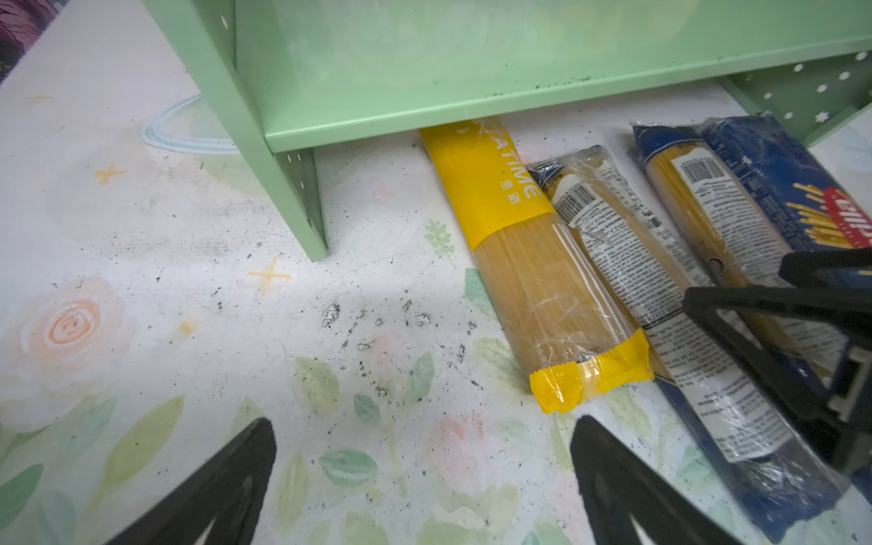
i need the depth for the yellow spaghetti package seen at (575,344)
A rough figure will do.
200 millimeters
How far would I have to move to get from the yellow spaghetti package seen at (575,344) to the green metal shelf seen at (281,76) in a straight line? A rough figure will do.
223 millimeters
